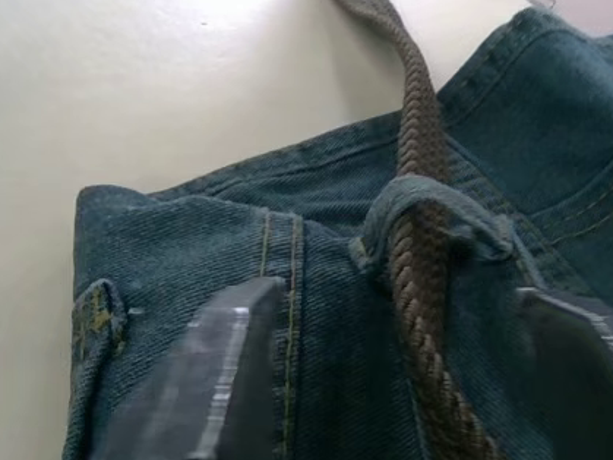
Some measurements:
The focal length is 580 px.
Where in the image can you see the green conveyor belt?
Not visible

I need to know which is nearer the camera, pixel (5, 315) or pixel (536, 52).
Pixel (5, 315)

